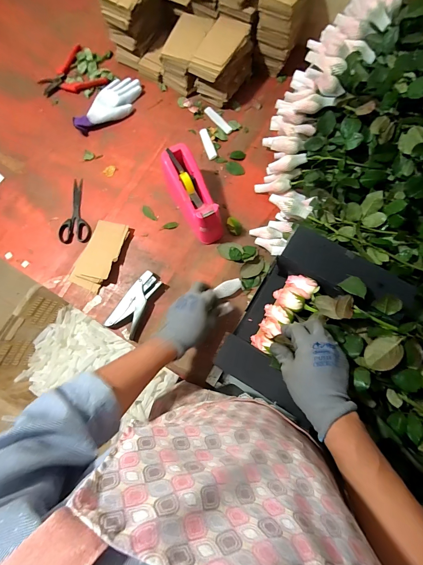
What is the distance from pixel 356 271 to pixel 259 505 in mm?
381

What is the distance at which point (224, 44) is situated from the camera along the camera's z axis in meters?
0.683

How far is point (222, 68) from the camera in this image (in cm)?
67.7

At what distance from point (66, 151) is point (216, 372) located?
0.676 m

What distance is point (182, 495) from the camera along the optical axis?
0.206 meters

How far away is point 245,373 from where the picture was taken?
1.640ft

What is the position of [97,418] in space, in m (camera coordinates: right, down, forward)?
(-0.151, 0.179, 0.385)

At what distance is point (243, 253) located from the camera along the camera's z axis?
67.5 centimetres

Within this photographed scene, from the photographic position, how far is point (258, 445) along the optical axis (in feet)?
0.990

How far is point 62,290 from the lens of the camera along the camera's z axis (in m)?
0.678

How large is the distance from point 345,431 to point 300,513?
152 mm

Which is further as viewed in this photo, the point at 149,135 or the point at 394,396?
the point at 149,135

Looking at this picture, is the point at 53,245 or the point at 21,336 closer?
the point at 53,245

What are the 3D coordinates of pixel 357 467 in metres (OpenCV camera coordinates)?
(0.167, 0.211, 0.332)

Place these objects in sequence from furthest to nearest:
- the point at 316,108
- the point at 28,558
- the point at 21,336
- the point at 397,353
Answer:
the point at 21,336
the point at 316,108
the point at 397,353
the point at 28,558

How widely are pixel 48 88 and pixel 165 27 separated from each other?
0.360m

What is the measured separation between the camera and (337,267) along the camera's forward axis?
0.496 m

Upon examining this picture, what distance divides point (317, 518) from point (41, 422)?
299 millimetres

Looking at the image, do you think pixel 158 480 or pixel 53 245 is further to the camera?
pixel 53 245

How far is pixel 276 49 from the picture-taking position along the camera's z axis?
72.5 cm

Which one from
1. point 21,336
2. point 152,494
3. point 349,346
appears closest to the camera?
point 152,494

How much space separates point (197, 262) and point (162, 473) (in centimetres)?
49.4

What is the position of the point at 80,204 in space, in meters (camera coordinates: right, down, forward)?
(-0.329, -0.194, 0.731)
